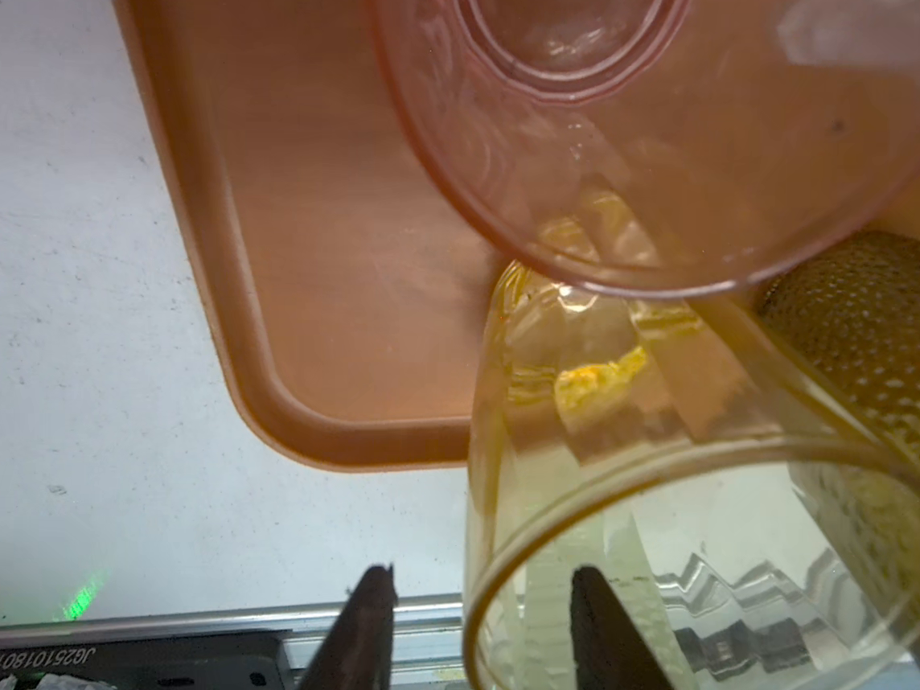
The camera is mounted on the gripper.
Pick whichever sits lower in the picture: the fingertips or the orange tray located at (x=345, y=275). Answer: The fingertips.
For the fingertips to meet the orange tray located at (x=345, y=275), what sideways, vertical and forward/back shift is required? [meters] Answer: Left 0.037 m; up 0.023 m; forward 0.080 m.
